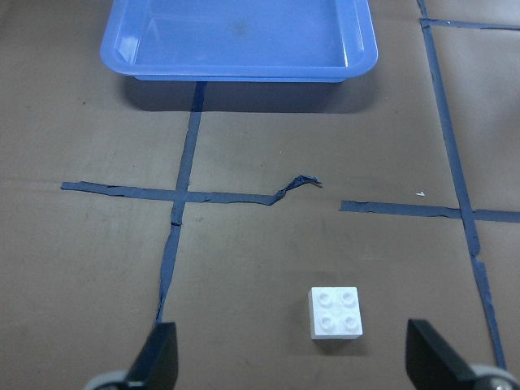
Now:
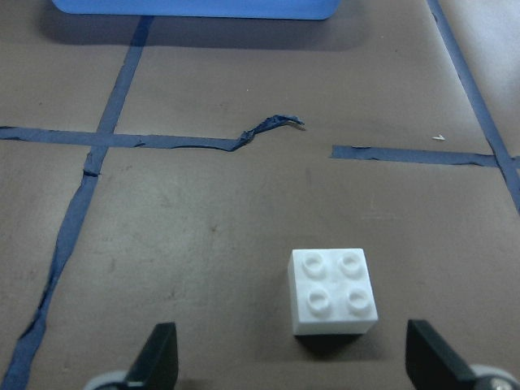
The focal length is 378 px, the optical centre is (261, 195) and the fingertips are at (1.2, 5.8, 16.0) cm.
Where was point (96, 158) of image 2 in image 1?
[178, 211]
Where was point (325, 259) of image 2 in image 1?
[332, 295]
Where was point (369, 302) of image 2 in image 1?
[357, 323]
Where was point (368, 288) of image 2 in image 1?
[357, 314]
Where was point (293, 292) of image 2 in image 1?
[311, 315]
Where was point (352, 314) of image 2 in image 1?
[347, 330]
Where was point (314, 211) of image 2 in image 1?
[327, 253]
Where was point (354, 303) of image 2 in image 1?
[348, 324]
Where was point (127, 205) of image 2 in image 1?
[202, 248]
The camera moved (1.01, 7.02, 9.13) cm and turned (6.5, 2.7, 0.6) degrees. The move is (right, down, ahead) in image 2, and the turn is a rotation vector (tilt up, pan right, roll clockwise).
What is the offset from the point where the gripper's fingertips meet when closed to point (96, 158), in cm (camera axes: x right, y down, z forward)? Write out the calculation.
In image 1: (178, 211)
Lens distortion: small
With the camera's turn undone = (178, 211) rotated by (-6.5, -2.7, -0.6) degrees = (158, 256)
Parallax in y = 256 − 158 = 98 px
Pixels from centre = 256 − 195 = 61 px
Depth = (focal length × move down − pixels from centre × move ahead) ÷ parallax = (378 × 7.02 − 61 × 9.13) ÷ 98 = (2653.56 − 556.93) ÷ 98 = 2096.63 ÷ 98 = 21.4 cm
Right of the camera = (x − centre x) × depth ÷ focal length = (96 − 261) × 21.4 ÷ 378 = -9.3 cm
Down from the camera = (y − centre y) × depth ÷ focal length = (158 − 195) × 21.4 ÷ 378 = -2.1 cm
Offset = (right, down, depth) − fingertips = (-9.3, -2.1, 21.4) − (1.2, 5.8, 16.0) = (-10.5, -7.9, 5.4) cm
Would the fingertips close on that exact spot? no
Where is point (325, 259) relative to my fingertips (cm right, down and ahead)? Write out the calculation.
In image 1: (332, 295)
Lens distortion: small
With the camera's turn undone = (332, 295) rotated by (-6.5, -2.7, -0.6) degrees = (317, 341)
Parallax in y = 341 − 259 = 82 px
Pixels from centre = 341 − 195 = 146 px
Depth = (focal length × move down − pixels from centre × move ahead) ÷ parallax = (378 × 7.02 − 146 × 9.13) ÷ 82 = (2653.56 − 1332.98) ÷ 82 = 1320.58 ÷ 82 = 16.1 cm
Right of the camera = (x − centre x) × depth ÷ focal length = (325 − 261) × 16.1 ÷ 378 = 2.7 cm
Down from the camera = (y − centre y) × depth ÷ focal length = (259 − 195) × 16.1 ÷ 378 = 2.7 cm
Offset = (right, down, depth) − fingertips = (2.7, 2.7, 16.1) − (1.2, 5.8, 16.0) = (1.5, -3.1, 0.1) cm
Would the fingertips close on that exact spot? no
